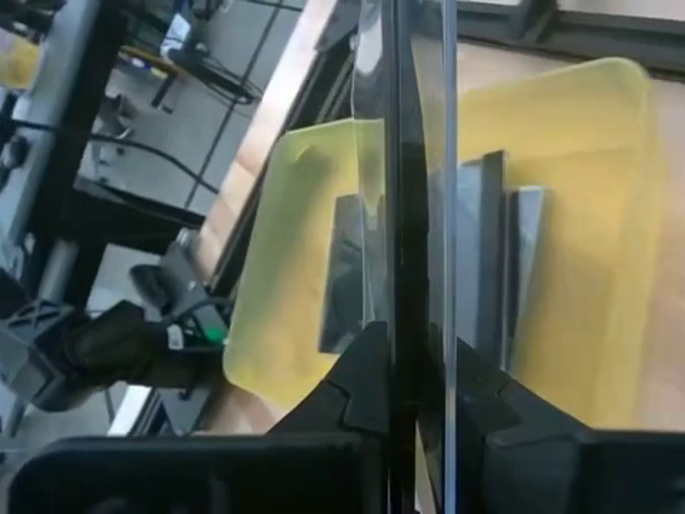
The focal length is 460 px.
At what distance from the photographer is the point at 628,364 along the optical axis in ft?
0.690

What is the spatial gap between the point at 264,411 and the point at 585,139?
1.042 feet

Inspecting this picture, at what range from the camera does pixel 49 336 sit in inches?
14.38

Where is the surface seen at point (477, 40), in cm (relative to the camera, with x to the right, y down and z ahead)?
(9.4, -15.0, 32.1)

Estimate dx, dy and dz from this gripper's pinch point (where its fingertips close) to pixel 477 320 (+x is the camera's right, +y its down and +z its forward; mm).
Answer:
(62, 16, 150)

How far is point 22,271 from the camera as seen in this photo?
2.617ft

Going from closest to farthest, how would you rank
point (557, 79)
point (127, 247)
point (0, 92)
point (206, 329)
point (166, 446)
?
1. point (166, 446)
2. point (557, 79)
3. point (206, 329)
4. point (127, 247)
5. point (0, 92)

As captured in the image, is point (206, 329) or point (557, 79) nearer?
point (557, 79)

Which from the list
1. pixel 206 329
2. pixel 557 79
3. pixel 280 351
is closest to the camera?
pixel 557 79

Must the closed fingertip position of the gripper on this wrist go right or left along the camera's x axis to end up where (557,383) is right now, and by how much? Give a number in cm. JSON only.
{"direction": "right", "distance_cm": 9.5}

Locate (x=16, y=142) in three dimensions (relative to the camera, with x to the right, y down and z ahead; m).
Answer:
(-0.552, -0.195, 0.801)

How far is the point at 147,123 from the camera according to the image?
3584 millimetres

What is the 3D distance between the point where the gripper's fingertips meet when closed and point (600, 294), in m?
0.164

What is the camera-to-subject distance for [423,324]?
0.080 meters

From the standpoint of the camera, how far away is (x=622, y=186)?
230 mm

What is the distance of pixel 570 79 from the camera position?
0.235 meters

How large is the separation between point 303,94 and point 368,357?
1.316 feet

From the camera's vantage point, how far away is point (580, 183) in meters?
0.246

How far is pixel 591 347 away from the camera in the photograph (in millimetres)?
223

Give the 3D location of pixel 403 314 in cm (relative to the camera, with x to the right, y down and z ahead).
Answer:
(1.0, 1.0, 7.9)

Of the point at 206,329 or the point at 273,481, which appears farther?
the point at 206,329

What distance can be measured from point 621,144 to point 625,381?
0.119m

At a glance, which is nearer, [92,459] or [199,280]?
[92,459]

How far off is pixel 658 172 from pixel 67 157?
2.682 ft

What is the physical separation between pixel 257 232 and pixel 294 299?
0.231 feet

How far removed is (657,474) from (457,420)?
3.4 cm

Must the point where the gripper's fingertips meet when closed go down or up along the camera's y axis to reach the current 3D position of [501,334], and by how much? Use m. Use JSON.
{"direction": "down", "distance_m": 0.022}
